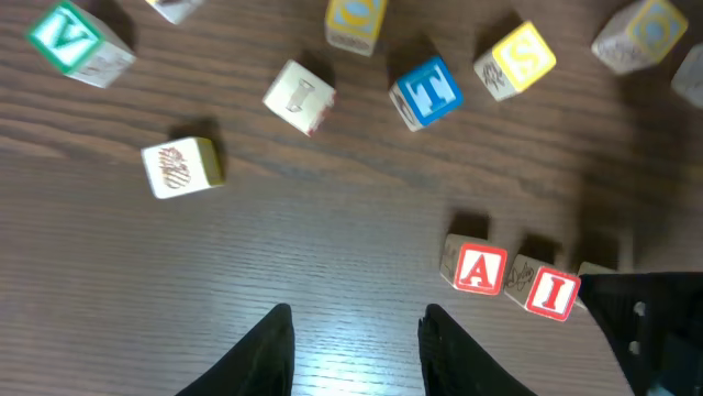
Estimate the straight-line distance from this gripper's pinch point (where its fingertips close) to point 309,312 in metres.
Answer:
0.16

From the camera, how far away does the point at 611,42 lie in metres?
0.23

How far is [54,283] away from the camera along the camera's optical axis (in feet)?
0.77

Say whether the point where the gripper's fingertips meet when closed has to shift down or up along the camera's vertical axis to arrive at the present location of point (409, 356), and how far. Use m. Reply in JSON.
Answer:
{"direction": "down", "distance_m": 0.079}

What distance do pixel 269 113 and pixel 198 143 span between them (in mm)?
50

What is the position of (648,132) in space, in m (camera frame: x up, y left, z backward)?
(0.046, -0.208, -0.250)

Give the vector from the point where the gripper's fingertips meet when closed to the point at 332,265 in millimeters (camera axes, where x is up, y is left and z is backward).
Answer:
(-12, 14, -149)

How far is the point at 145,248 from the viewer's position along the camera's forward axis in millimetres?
235

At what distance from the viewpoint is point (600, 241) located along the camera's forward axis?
25.4 cm

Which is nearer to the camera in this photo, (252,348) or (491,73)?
(252,348)

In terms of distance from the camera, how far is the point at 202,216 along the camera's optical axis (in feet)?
0.77

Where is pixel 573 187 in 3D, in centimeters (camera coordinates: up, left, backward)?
(0.7, -15.5, -25.0)

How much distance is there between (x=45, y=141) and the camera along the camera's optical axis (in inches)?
8.87

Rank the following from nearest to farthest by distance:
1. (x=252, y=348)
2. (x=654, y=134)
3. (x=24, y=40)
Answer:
(x=252, y=348) < (x=24, y=40) < (x=654, y=134)

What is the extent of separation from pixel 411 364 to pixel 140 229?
0.21 meters

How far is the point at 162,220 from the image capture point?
234 mm

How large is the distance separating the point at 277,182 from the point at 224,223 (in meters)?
0.04

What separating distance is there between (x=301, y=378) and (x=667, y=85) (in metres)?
0.33

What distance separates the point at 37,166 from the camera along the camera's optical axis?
0.23 meters

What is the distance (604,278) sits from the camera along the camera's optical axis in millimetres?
207

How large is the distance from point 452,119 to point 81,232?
0.840 feet

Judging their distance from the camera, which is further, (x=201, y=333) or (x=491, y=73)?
(x=201, y=333)

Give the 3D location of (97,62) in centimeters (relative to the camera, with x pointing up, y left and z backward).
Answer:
(7.8, 14.7, -20.1)

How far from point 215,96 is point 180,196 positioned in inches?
2.72

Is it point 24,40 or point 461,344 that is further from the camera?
point 24,40

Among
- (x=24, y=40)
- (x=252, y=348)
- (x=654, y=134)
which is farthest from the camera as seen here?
(x=654, y=134)

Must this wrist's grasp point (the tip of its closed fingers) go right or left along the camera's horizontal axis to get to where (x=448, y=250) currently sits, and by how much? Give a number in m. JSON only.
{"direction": "right", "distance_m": 0.064}
